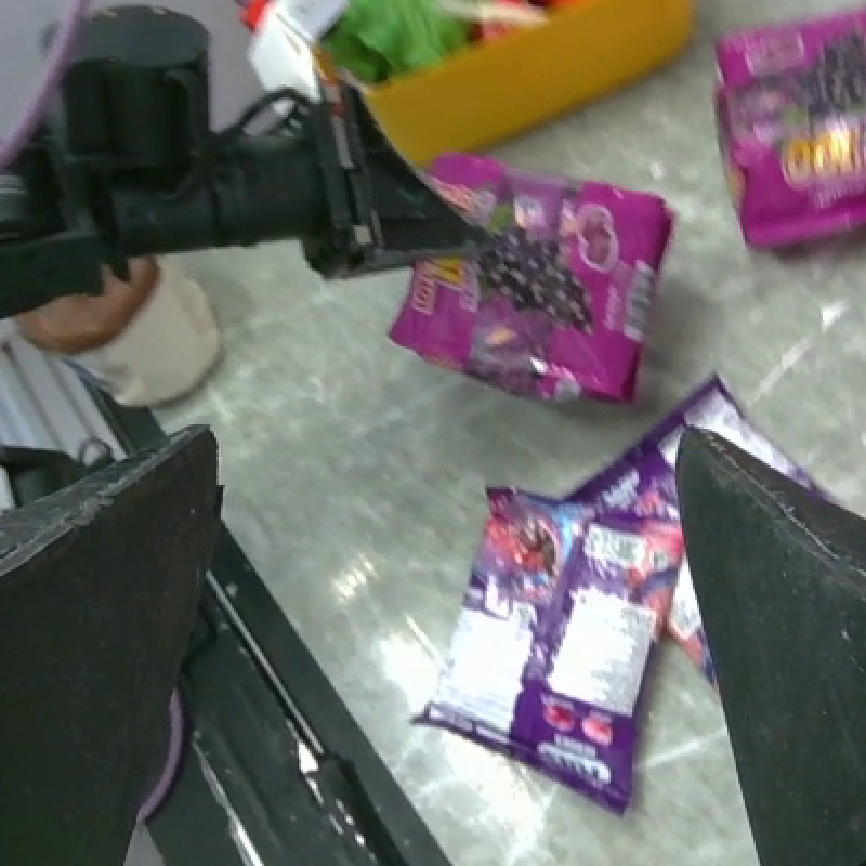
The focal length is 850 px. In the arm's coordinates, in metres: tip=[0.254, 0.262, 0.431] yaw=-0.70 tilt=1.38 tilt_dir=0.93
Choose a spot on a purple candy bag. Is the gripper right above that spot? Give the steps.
Purple candy bag: pixel (542, 315)
Going straight down, the gripper lands at: (696, 696)
Offset right in the picture ≈ -0.055 m
Offset up in the picture ≈ 0.203 m
Picture right, in the arm's axes = (cos(yaw), sin(yaw)) = (cos(-0.70), sin(-0.70)) = (0.765, -0.644)
Picture up, in the arm's axes = (-sin(yaw), cos(yaw)) = (0.644, 0.765)
Move = offset right · picture right + offset up · picture up = -0.055 · (0.765, -0.644) + 0.203 · (0.644, 0.765) = (0.089, 0.191) m
New position = tip + move = (0.254, 0.262) + (0.089, 0.191) = (0.343, 0.453) m
Length of the move = √(0.089² + 0.191²) = 0.211 m
Lined up (within 0.02 m)? 0.211 ≥ 0.02, so no
